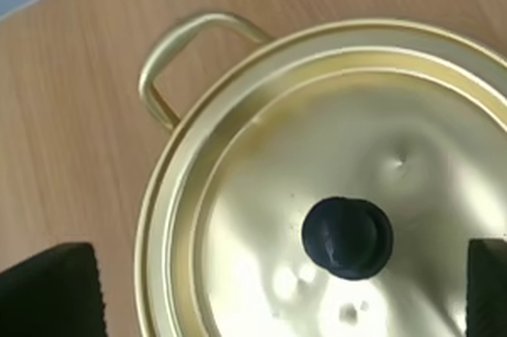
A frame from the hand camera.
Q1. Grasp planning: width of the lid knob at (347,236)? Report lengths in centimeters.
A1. About 3.0 cm.

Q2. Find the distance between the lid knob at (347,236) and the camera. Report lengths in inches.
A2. About 8.1 in.

